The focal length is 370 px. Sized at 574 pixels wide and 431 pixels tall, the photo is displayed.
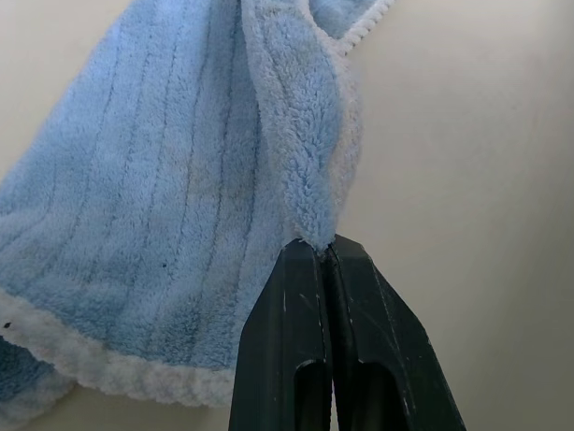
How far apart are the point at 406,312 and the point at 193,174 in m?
0.096

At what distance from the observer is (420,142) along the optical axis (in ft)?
0.528

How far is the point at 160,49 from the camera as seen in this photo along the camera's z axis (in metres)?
0.166

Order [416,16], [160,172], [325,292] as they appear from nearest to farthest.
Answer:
[325,292] < [160,172] < [416,16]

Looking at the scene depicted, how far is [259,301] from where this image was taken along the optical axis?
2.66 inches

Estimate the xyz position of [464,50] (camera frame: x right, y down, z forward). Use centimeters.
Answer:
(9.0, -8.3, 18.5)

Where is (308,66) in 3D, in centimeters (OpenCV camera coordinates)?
(0.6, -4.2, 10.3)

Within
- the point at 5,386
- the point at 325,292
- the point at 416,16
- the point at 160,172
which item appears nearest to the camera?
the point at 325,292

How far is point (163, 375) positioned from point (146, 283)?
0.095 ft

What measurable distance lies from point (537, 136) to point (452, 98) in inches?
1.61

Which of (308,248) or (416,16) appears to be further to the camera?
(416,16)

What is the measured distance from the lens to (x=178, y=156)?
0.464ft

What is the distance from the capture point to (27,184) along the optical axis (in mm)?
134

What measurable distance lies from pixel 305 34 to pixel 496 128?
4.21 inches

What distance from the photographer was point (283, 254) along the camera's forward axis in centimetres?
7.7

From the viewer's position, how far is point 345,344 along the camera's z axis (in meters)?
0.062

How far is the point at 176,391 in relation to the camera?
0.093 m

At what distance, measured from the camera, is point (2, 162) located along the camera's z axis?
5.89 inches

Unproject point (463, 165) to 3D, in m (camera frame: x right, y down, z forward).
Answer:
(0.075, -0.021, 0.157)

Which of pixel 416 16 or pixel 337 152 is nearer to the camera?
pixel 337 152

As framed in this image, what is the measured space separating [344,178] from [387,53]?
116mm

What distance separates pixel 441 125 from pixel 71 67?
0.575 feet

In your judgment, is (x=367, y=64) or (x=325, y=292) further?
(x=367, y=64)
